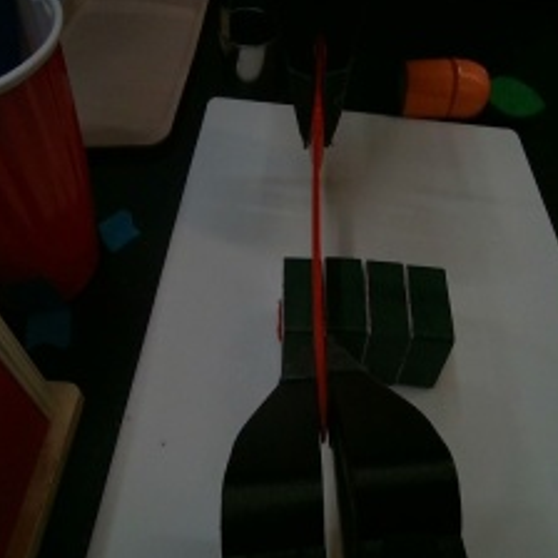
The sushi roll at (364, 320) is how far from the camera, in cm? 18.0 cm
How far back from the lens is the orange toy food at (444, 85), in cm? 33.3 cm
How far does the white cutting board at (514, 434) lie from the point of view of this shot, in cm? 20.3 cm
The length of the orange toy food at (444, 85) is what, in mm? 77 mm
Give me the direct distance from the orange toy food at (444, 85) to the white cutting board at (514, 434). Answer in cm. 23.5 cm
